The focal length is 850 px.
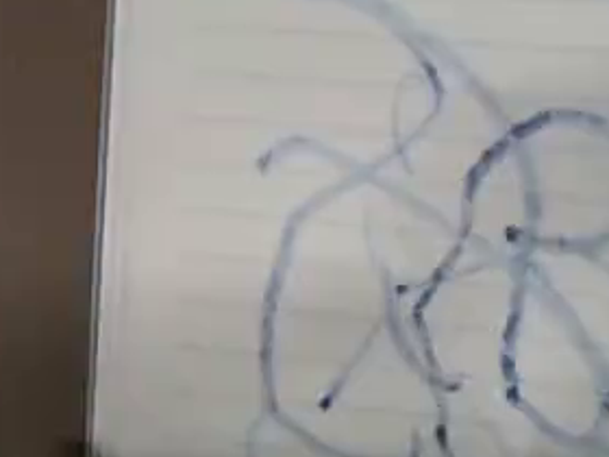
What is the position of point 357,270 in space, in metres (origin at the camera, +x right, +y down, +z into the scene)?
(0.009, 0.007, 0.144)

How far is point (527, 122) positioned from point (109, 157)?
0.240ft

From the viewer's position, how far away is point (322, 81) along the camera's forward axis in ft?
0.47

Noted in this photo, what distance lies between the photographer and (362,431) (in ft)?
0.48

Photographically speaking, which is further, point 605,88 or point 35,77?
point 35,77

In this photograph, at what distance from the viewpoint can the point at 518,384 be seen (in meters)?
0.14

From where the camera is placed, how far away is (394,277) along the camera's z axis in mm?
143

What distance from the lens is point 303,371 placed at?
14.8cm

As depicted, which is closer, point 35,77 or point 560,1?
point 560,1

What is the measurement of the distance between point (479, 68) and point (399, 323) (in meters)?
0.04

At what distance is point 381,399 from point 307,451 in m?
0.02

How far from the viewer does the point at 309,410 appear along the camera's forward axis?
148 millimetres

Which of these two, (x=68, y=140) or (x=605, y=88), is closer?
(x=605, y=88)

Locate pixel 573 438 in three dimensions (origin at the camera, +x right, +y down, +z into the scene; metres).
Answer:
(0.045, 0.035, 0.140)

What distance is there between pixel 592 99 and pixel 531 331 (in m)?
0.04

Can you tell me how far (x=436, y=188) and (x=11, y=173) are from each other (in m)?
0.08

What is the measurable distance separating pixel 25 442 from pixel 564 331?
0.10 meters

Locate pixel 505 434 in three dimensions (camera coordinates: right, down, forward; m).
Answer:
(0.034, 0.035, 0.142)

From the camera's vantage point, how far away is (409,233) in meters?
0.14

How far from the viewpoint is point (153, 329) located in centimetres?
15.2

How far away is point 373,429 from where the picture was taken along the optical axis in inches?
5.75
